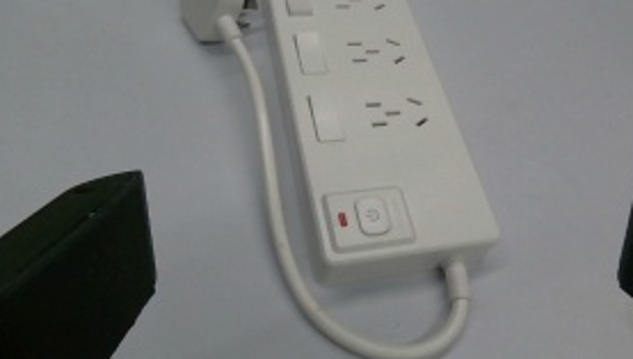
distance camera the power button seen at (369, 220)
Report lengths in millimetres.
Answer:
219 mm
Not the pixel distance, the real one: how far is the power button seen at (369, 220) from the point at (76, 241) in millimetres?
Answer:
157 mm
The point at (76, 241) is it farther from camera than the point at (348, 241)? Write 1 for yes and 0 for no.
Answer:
0
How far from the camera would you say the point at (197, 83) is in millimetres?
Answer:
282 mm
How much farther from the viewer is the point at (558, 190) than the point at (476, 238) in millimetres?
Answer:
47 mm
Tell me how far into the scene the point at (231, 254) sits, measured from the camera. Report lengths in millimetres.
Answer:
231 mm
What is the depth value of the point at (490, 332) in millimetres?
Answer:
224 mm
